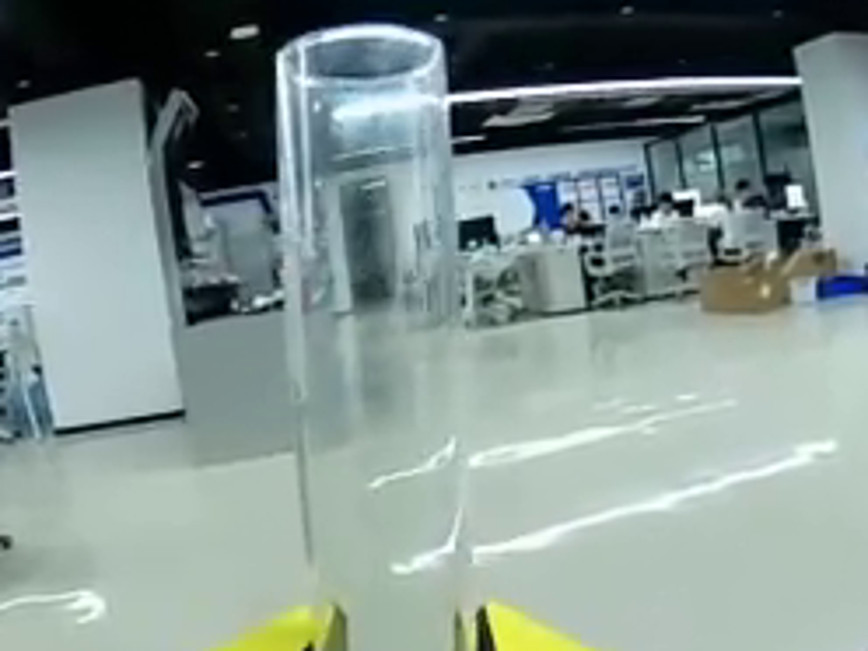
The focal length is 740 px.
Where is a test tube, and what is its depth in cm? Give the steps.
Position in the image: (365, 124)
Edges: (305, 517), (459, 509)
Span in pixels = sqrt((459 - 305)^2 + (517 - 509)^2) = 154 px
Real span: about 2.0 cm
Distance from the camera = focal length * real span / span in pixels = 740 * 2.0 / 154 = 9.6 cm
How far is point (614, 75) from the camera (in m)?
5.302
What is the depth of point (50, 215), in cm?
459.3
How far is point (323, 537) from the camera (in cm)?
9.2
